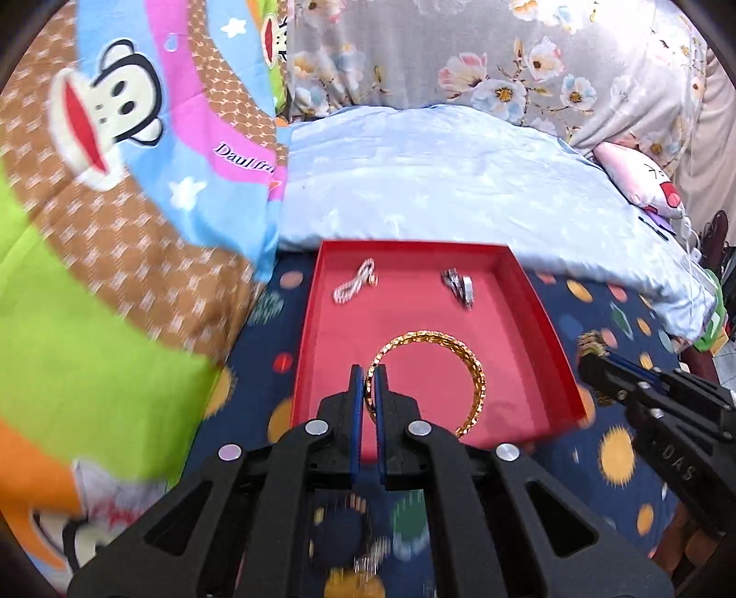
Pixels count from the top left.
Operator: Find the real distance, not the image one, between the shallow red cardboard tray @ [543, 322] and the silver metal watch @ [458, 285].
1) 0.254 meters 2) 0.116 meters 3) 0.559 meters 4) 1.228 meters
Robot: 2
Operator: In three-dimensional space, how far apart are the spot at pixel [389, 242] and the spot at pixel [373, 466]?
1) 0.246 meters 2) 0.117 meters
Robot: 1
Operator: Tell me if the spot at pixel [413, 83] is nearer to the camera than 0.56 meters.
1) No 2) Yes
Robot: 1
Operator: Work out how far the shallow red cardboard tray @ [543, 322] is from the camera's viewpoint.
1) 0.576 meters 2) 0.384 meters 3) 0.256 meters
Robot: 3
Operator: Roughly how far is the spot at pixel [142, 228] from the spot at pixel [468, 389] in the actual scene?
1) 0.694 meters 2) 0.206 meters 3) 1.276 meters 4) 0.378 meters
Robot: 4
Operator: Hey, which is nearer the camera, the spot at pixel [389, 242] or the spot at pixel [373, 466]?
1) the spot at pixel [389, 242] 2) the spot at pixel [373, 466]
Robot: 2
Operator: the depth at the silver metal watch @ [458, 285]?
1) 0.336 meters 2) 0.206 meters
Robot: 1
